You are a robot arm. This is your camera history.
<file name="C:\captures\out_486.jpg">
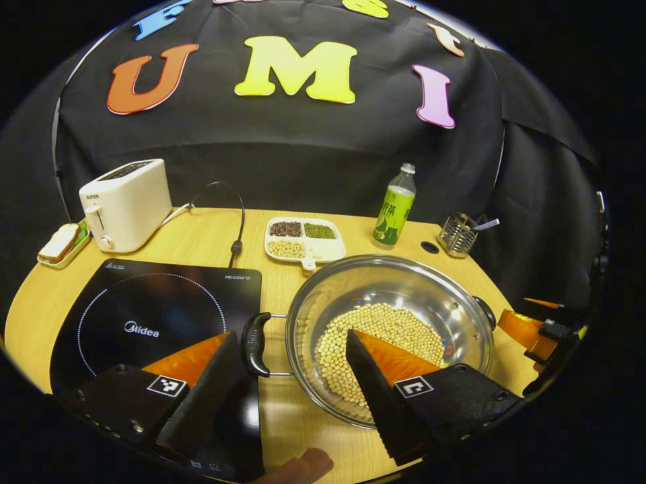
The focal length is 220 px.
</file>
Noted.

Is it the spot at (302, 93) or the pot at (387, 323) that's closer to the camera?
the pot at (387, 323)
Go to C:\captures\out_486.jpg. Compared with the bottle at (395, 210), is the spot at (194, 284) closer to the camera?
yes
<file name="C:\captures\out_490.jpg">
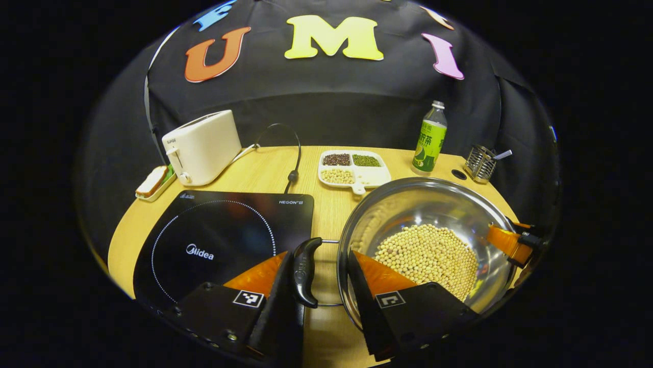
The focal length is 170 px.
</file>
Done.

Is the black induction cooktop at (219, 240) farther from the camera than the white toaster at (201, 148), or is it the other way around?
the white toaster
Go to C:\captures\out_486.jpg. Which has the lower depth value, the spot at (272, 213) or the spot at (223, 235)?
the spot at (223, 235)
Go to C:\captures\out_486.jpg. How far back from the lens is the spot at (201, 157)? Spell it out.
forty-eight centimetres
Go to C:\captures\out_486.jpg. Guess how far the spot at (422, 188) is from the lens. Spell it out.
sixty-five centimetres
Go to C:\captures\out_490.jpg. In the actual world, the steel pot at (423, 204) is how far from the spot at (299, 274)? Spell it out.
twenty centimetres
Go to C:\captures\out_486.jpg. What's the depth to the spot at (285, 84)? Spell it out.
forty-three centimetres
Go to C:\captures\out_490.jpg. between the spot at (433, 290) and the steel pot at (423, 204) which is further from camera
the steel pot at (423, 204)
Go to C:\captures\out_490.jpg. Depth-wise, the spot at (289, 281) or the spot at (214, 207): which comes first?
the spot at (289, 281)
